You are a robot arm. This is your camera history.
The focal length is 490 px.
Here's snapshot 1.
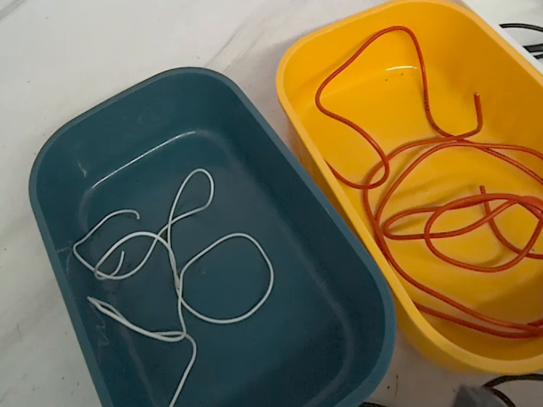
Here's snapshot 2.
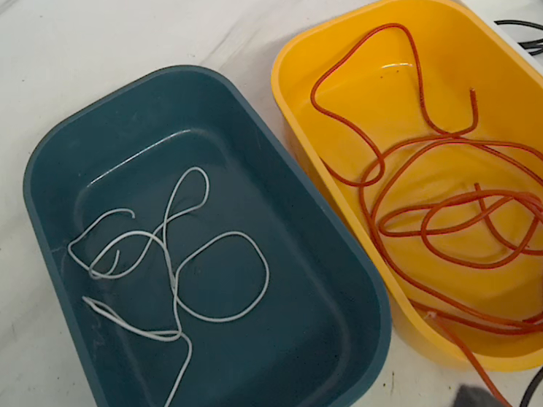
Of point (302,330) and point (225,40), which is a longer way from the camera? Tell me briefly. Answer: point (225,40)
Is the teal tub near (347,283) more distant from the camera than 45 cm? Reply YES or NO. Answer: NO
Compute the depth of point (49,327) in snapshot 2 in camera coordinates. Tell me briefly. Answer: 34.3 cm or so.
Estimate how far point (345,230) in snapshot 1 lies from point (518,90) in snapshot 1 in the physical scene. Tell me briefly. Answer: 16.9 cm
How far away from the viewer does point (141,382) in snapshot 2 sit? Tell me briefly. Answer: Point (141,382) in snapshot 2 sits about 32.2 cm away.
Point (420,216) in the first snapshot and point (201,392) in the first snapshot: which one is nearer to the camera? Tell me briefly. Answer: Point (201,392) in the first snapshot is the nearer one.
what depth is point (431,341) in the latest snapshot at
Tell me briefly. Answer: 27.8 cm.
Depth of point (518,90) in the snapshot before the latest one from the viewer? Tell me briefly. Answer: Roughly 36.5 cm from the viewpoint.
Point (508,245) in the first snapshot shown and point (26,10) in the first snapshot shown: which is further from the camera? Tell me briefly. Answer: Point (26,10) in the first snapshot shown, I'd say.
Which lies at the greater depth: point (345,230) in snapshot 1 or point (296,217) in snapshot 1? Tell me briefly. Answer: Point (296,217) in snapshot 1 is the more distant one.
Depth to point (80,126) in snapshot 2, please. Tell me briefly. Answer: That's 34.6 cm.
